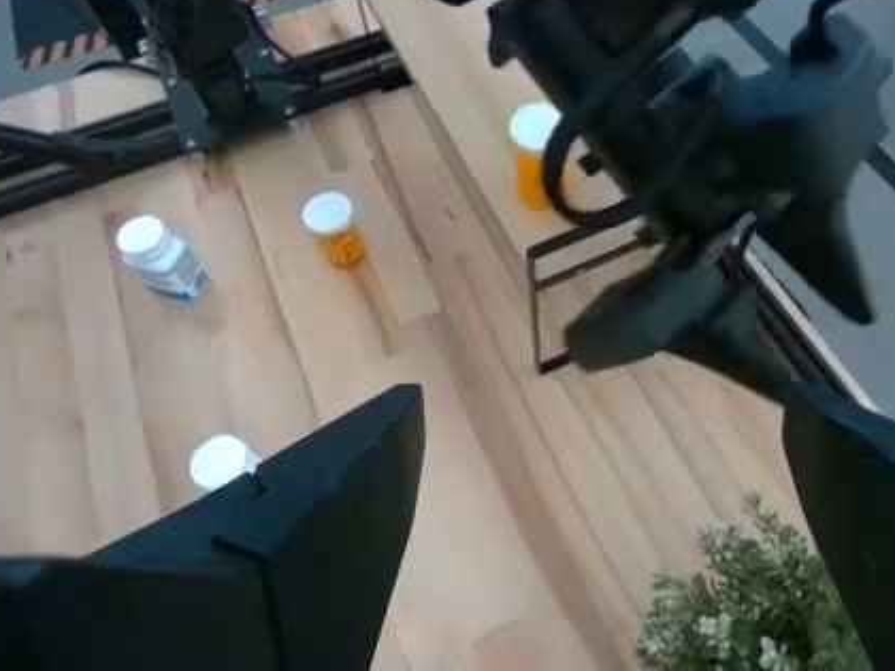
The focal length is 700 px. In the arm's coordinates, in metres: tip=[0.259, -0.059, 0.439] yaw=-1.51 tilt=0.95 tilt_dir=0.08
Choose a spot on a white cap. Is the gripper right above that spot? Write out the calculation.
White cap: pixel (525, 120)
Spot straight below the gripper: below the image
Gap right in the image ~ -0.033 m
Gap up in the image ~ 0.319 m
Image right, in the arm's axes = (cos(yaw), sin(yaw)) = (cos(-1.51), sin(-1.51)) = (0.061, -0.998)
Image up, in the arm's axes = (-sin(yaw), cos(yaw)) = (0.998, 0.061)
Move = gap right * image right + gap up * image up = -0.033 * (0.061, -0.998) + 0.319 * (0.998, 0.061) = (0.316, 0.052) m
Goal = tip + move = (0.259, -0.059) + (0.316, 0.052) = (0.575, -0.007) m
Distance to move = sqrt(0.316**2 + 0.052**2) = 0.320 m
Lined up (within 0.02 m)? 0.320 >= 0.02, so no
